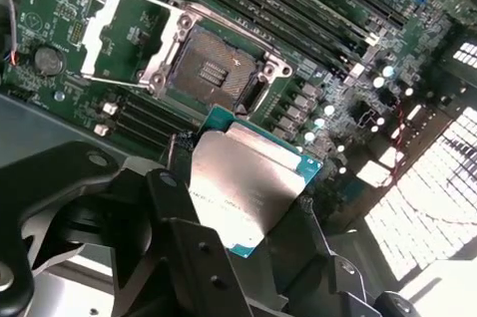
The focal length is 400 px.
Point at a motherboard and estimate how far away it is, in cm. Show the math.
Location: (311, 56)
Edges: (5, 72), (419, 72)
Apparent size = 419 - 5 = 414 px
Actual size ≈ 31.9 cm
Depth = focal length · actual size / apparent size = 400 · 31.9 / 414 = 30.8 cm
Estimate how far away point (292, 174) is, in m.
0.144
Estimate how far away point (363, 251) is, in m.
0.306
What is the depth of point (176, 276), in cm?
8.1
